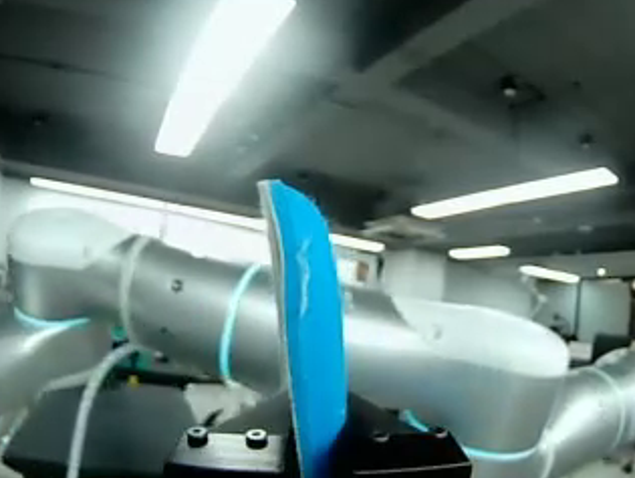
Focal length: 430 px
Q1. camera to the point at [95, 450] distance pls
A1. About 109.9 centimeters.

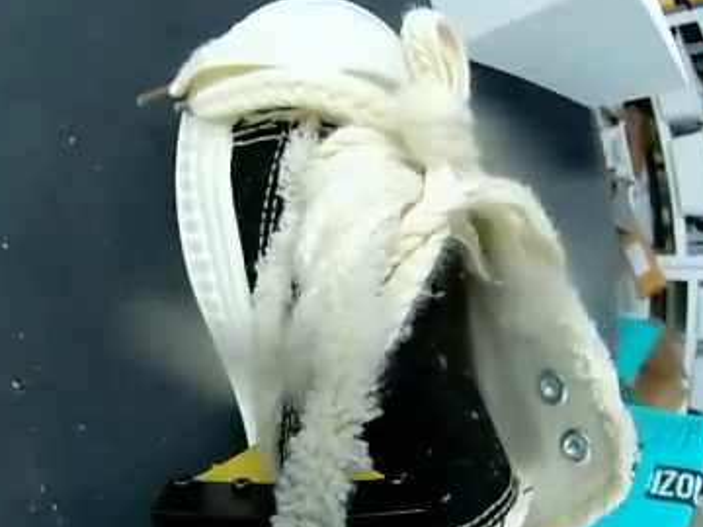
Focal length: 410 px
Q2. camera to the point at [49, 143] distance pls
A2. About 12.1 centimeters.

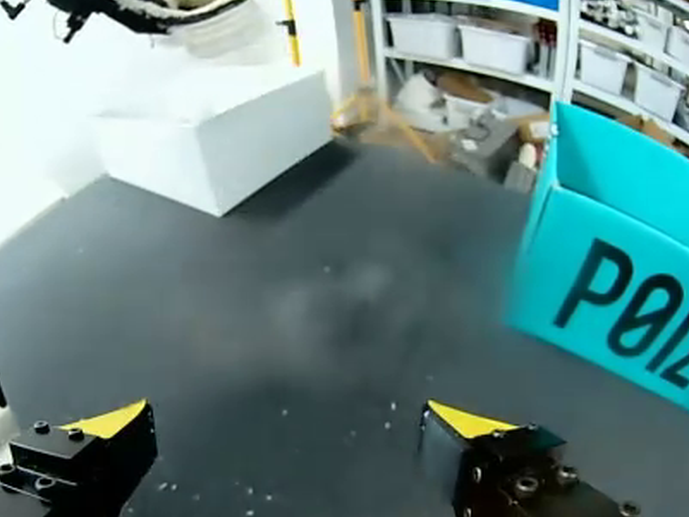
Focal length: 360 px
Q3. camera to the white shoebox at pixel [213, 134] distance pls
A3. About 42.5 centimeters.

